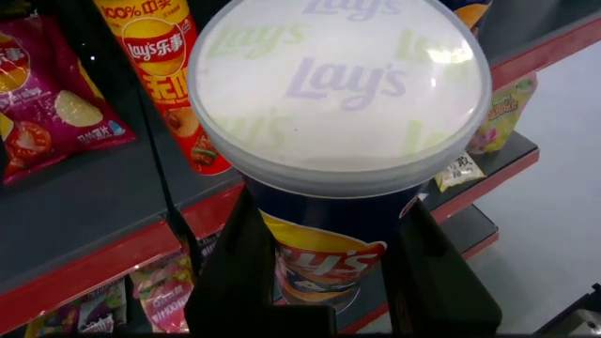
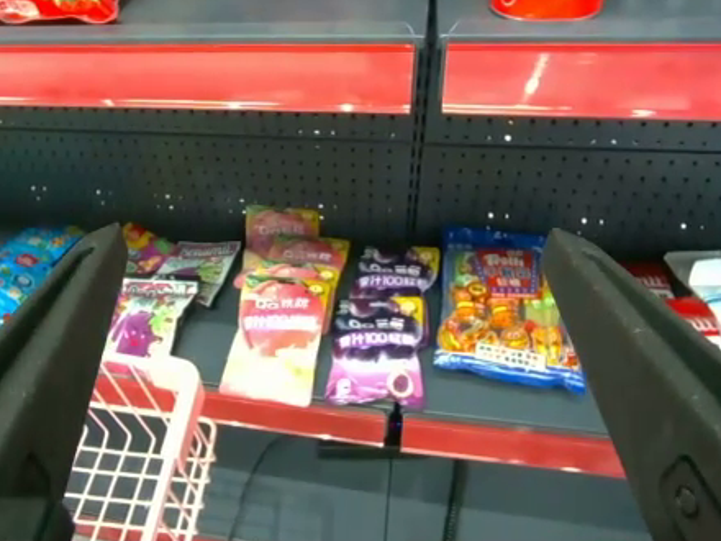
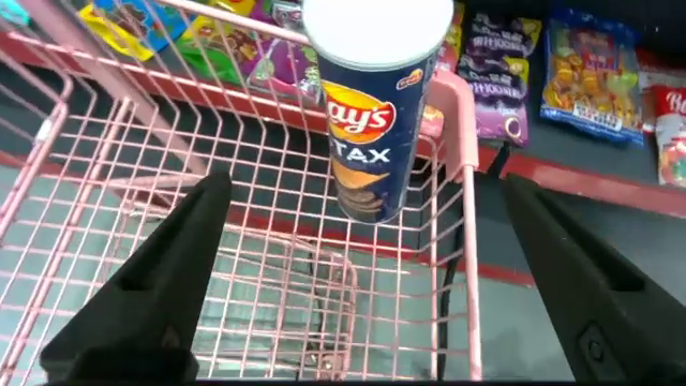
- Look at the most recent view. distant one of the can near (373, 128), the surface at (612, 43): the surface at (612, 43)
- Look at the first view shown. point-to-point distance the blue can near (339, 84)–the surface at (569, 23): 60.7 cm
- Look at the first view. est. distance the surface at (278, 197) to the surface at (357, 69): 3.1 cm
